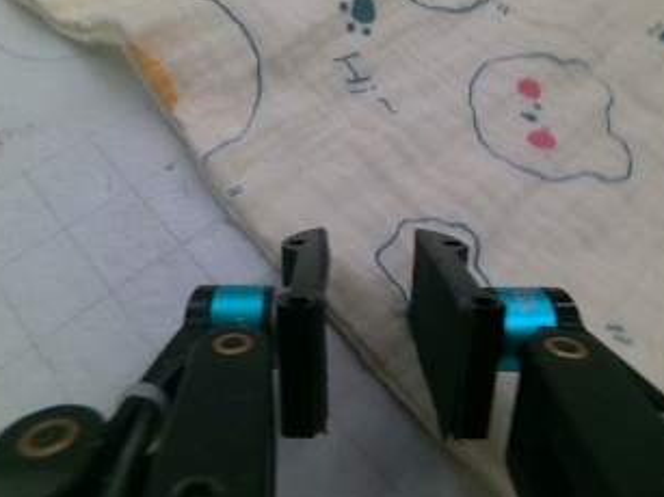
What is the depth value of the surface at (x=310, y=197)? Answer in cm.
11.5 cm
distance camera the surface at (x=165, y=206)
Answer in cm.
12.5 cm
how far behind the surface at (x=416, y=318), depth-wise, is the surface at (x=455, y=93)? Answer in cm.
5.3 cm
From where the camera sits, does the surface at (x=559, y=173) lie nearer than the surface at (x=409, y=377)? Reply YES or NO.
NO
